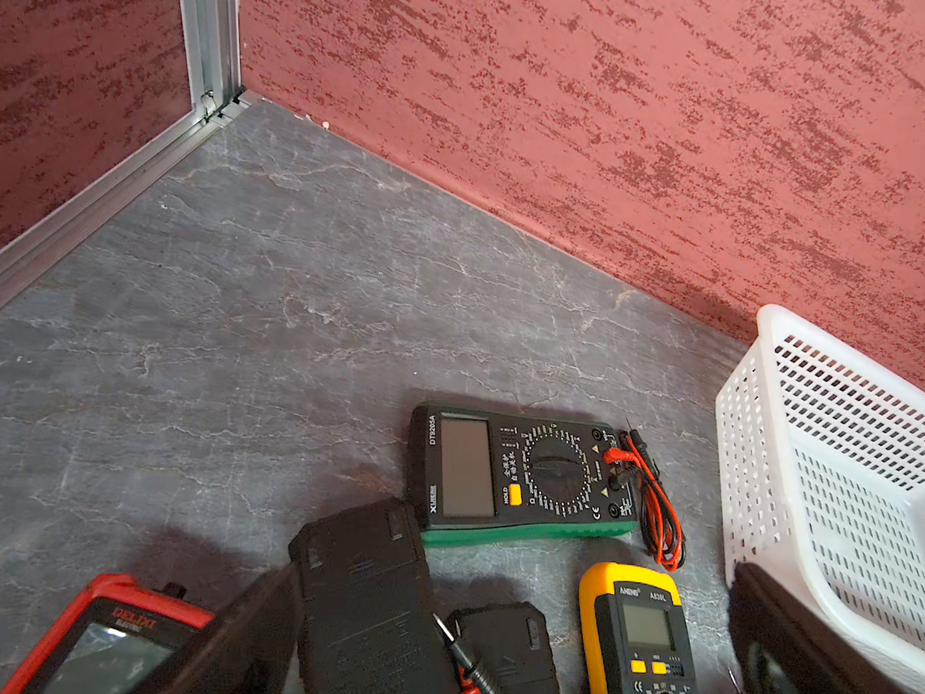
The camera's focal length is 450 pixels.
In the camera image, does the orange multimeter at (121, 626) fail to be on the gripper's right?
yes

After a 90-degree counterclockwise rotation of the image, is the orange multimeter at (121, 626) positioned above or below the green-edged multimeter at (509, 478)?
below

